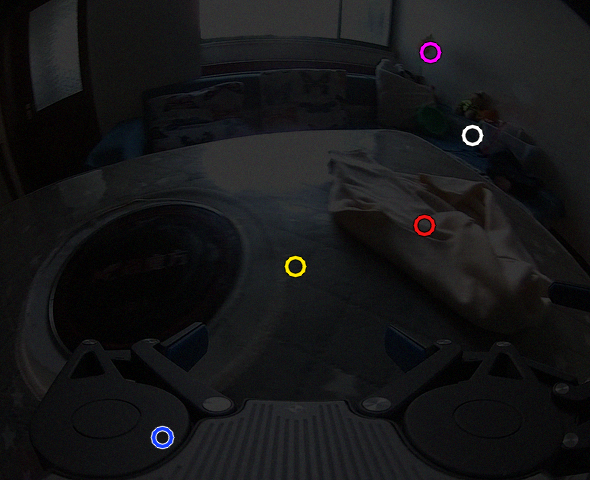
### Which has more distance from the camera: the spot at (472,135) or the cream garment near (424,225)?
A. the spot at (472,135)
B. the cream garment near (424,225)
A

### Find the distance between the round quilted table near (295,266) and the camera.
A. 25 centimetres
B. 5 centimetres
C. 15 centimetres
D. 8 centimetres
A

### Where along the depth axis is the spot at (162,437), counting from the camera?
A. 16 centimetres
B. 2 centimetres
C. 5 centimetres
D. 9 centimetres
C

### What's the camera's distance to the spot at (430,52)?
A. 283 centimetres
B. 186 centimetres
B

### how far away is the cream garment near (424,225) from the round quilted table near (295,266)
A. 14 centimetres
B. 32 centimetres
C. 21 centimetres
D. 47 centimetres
A

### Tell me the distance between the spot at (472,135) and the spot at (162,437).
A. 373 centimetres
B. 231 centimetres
B

